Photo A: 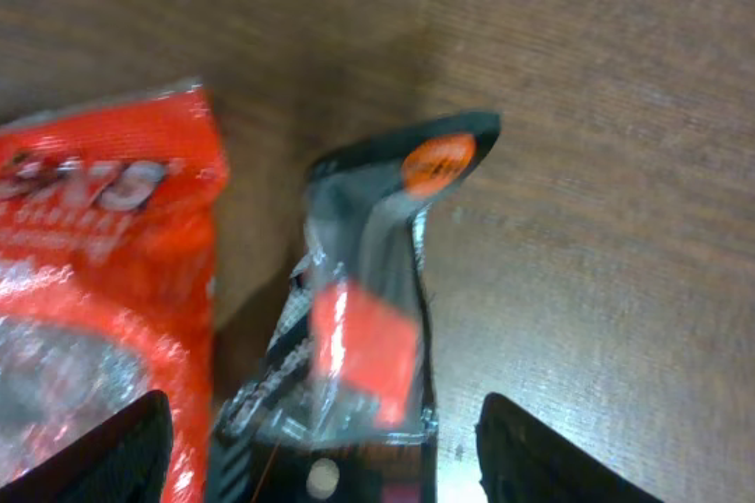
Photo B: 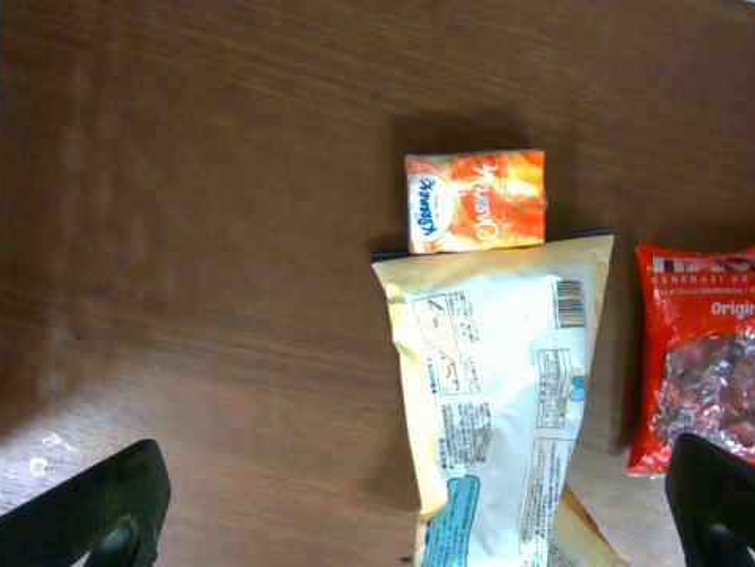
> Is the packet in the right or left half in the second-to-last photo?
Left.
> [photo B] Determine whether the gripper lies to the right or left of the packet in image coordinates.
Left.
